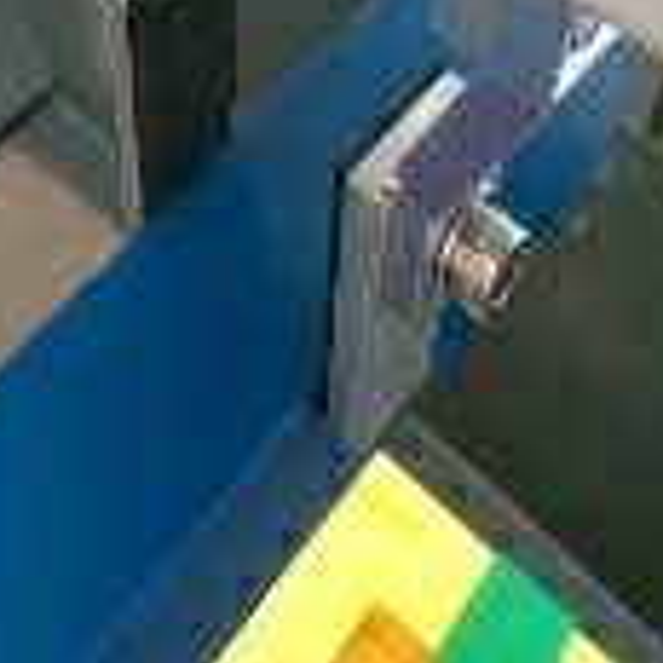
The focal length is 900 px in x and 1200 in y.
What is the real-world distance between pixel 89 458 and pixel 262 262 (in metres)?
0.040

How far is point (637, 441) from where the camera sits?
0.404 m

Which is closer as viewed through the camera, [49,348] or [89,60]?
[49,348]

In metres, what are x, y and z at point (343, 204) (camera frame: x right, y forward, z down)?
(0.001, 0.120, -0.012)

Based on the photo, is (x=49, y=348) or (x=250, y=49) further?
(x=250, y=49)

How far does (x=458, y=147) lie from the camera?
120 mm

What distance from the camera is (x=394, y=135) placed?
0.121 metres

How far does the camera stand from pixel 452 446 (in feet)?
1.568

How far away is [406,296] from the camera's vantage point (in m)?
0.122

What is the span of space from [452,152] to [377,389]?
2.9 cm

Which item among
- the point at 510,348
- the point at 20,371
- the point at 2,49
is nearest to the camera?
the point at 20,371

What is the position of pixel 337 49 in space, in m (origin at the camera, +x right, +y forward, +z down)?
(0.001, 0.183, -0.041)

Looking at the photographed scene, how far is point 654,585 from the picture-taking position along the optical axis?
430mm

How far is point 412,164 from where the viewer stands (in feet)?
0.386

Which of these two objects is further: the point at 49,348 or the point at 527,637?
the point at 527,637

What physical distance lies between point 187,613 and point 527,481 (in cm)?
34.0

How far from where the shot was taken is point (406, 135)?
121 millimetres

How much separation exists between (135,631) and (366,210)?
0.177ft

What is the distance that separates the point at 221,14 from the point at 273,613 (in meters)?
0.255

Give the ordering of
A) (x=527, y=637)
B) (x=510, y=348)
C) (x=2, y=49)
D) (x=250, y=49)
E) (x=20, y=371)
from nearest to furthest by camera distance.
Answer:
(x=20, y=371)
(x=527, y=637)
(x=510, y=348)
(x=250, y=49)
(x=2, y=49)

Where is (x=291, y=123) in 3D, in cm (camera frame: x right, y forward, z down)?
(-0.8, 17.2, -2.9)

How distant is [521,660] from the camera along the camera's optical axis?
340mm

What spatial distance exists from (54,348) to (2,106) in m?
0.453
